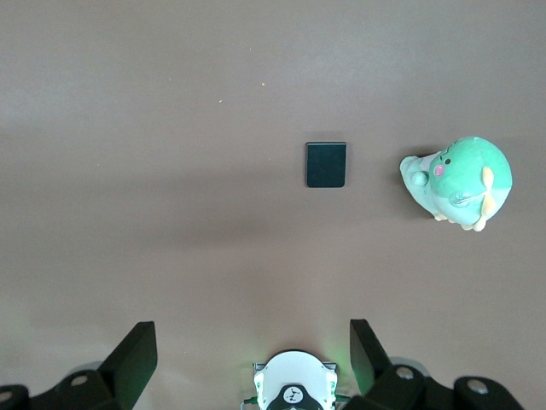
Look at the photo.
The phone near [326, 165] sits 60.8cm from the camera.
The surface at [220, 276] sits 69.7cm from the camera.
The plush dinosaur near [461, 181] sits 44.3cm from the camera.
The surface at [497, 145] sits 59.0cm from the camera.
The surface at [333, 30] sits 55.3cm from the camera.
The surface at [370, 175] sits 61.9cm from the camera.
